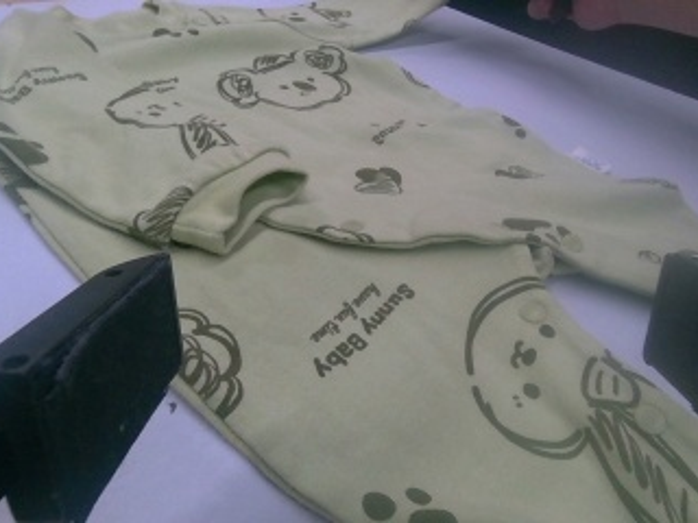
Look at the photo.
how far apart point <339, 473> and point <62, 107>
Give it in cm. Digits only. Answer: 21.1
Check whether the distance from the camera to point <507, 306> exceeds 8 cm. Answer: yes
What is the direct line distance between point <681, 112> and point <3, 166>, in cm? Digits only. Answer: 47.0
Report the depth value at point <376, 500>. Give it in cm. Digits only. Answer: 12.0
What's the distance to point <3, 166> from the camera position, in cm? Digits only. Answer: 19.5
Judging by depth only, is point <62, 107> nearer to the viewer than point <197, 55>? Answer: yes
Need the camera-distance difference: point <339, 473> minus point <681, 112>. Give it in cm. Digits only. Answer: -26.3
